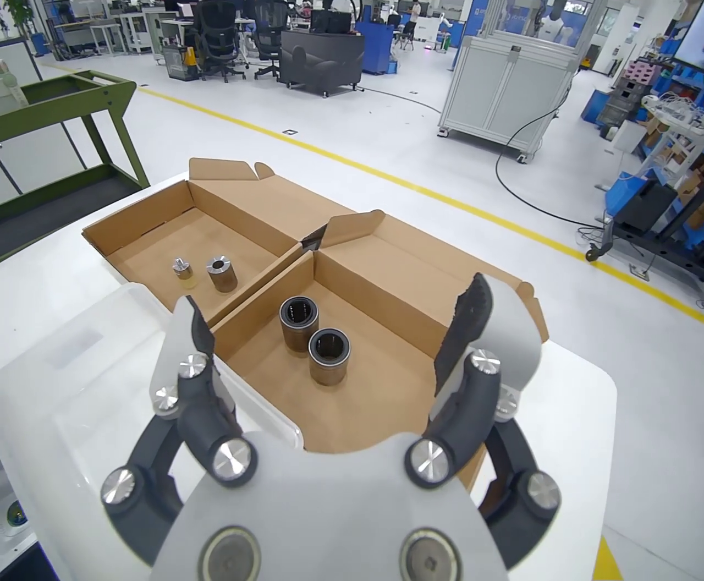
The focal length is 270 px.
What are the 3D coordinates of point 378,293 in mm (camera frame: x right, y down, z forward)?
(51, 22, 402)

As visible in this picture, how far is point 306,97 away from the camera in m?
3.236

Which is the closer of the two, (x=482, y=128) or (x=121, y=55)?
(x=482, y=128)

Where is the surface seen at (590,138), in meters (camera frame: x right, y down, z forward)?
(3.282, -1.858, 3.204)

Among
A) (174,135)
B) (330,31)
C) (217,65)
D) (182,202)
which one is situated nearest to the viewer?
(182,202)

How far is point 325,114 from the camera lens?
2.852 meters

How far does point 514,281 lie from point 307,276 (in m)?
0.401

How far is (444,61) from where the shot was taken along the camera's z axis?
17.272 feet

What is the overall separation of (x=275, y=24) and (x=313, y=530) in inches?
184.78

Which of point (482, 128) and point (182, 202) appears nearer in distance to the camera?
point (182, 202)

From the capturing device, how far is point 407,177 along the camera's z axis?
2.025 metres

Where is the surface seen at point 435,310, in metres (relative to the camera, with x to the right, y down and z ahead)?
(0.131, 0.045, 0.378)

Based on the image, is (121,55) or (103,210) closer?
(103,210)

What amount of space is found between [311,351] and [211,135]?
8.426ft

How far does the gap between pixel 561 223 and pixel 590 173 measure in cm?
127.0

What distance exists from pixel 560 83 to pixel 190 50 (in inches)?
164.61

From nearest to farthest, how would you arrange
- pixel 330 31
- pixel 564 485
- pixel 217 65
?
pixel 564 485 → pixel 330 31 → pixel 217 65

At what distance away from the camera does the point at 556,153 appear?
269.3 cm

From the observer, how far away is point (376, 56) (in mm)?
4176

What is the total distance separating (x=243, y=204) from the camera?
508mm

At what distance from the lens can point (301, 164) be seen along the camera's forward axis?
6.592 ft

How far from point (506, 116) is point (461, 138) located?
1.620ft

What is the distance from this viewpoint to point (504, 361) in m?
0.080
